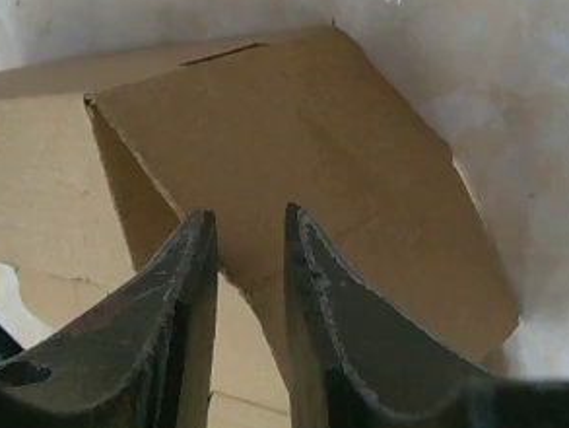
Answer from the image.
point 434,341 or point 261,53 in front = Point 434,341.
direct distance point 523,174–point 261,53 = 76 mm.
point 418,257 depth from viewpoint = 195 mm.
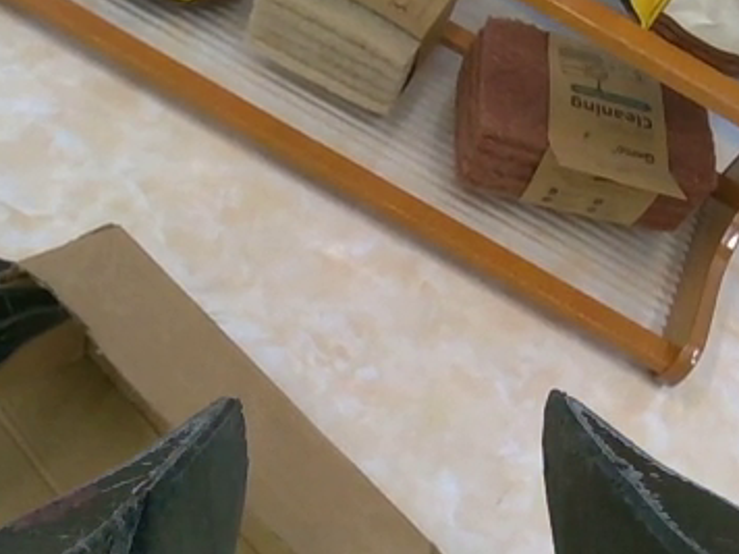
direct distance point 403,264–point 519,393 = 100 mm.
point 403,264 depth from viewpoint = 473 mm.
